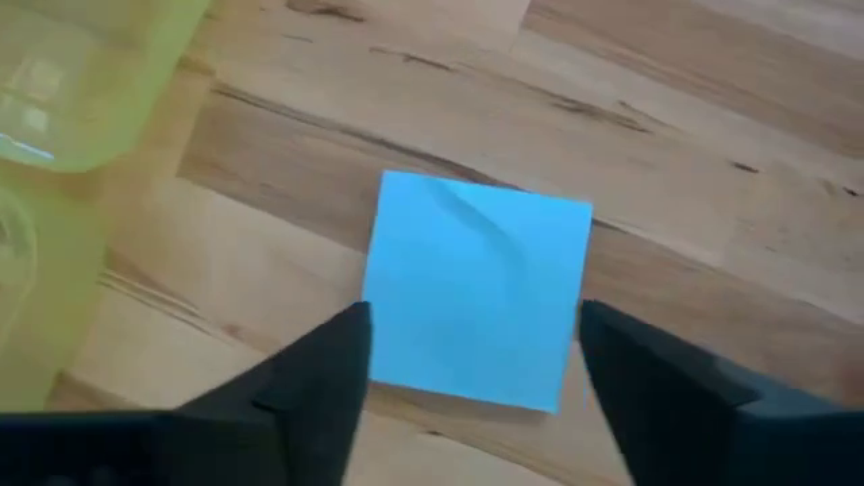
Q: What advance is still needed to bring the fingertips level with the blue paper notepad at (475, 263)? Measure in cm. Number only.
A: 5.1
